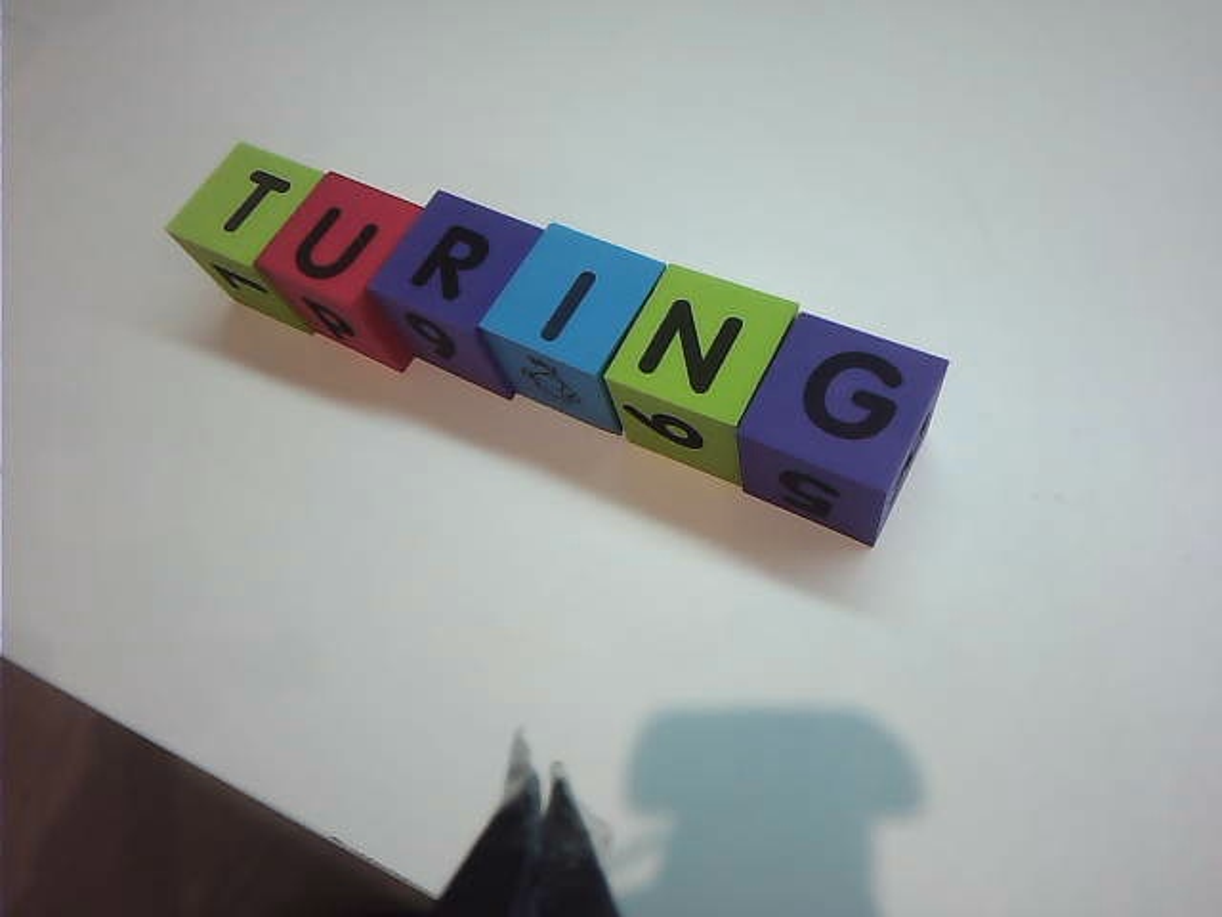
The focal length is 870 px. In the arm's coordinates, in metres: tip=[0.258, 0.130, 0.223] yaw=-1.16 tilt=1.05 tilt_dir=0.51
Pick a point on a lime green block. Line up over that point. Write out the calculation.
Lime green block: pixel (694, 358)
Going straight down, the gripper lands at: (707, 876)
Error right in the image ≈ 0.005 m
Error up in the image ≈ 0.154 m
Image right, in the arm's axes = (cos(yaw), sin(yaw)) = (cos(-1.16), sin(-1.16)) = (0.399, -0.917)
Image up, in the arm's axes = (-sin(yaw), cos(yaw)) = (0.917, 0.399)
Move = error right * image right + error up * image up = 0.005 * (0.399, -0.917) + 0.154 * (0.917, 0.399) = (0.143, 0.057) m
Goal = tip + move = (0.258, 0.130) + (0.143, 0.057) = (0.401, 0.187) m
Distance to move = sqrt(0.143^2 + 0.057^2) = 0.154 m
Lined up to begin with (within 0.02 m)? 0.154 >= 0.02, so no
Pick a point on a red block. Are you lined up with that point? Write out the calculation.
Red block: pixel (350, 224)
Going straight down, the gripper lands at: (707, 876)
Error right in the image ≈ -0.129 m
Error up in the image ≈ 0.226 m
Image right, in the arm's axes = (cos(yaw), sin(yaw)) = (cos(-1.16), sin(-1.16)) = (0.399, -0.917)
Image up, in the arm's axes = (-sin(yaw), cos(yaw)) = (0.917, 0.399)
Move = error right * image right + error up * image up = -0.129 * (0.399, -0.917) + 0.226 * (0.917, 0.399) = (0.156, 0.208) m
Goal = tip + move = (0.258, 0.130) + (0.156, 0.208) = (0.414, 0.338) m
Distance to move = sqrt(0.156^2 + 0.208^2) = 0.260 m
Lined up (within 0.02 m)? 0.260 >= 0.02, so no
